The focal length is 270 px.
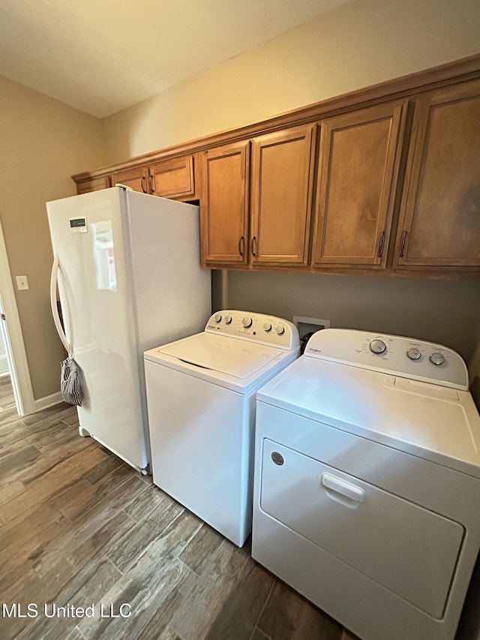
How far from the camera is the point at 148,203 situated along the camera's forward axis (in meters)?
1.50

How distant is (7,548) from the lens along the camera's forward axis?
53.6 inches

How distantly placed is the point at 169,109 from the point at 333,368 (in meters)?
2.35

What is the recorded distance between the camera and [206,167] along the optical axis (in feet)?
5.42

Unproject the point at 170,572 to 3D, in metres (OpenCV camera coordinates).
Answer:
(-0.33, 1.19, 1.26)

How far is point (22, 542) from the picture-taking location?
139 cm

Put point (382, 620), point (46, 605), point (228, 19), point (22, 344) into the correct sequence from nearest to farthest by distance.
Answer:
point (382, 620) < point (46, 605) < point (228, 19) < point (22, 344)

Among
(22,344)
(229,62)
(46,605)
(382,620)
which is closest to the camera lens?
(382,620)

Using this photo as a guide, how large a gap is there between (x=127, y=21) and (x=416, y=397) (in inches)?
96.1

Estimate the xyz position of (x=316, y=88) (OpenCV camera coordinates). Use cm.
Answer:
(44, -133, 154)

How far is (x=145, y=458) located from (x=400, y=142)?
2177 millimetres

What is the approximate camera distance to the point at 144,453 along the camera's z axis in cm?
173

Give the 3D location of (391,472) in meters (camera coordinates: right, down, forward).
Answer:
(0.47, 0.48, 0.84)

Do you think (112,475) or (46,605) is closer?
(46,605)

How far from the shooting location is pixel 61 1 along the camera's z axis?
4.55 ft

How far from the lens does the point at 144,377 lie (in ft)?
5.39

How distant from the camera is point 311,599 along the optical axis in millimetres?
1131

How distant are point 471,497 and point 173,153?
2.19 metres

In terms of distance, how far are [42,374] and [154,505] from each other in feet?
5.58

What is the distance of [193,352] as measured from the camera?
1.51 m

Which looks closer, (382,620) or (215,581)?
(382,620)

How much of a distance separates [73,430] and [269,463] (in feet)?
6.33

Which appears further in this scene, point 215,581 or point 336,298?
point 336,298
